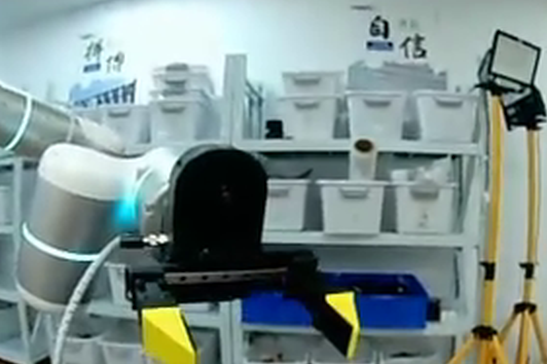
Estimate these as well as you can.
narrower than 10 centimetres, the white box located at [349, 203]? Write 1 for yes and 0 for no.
0
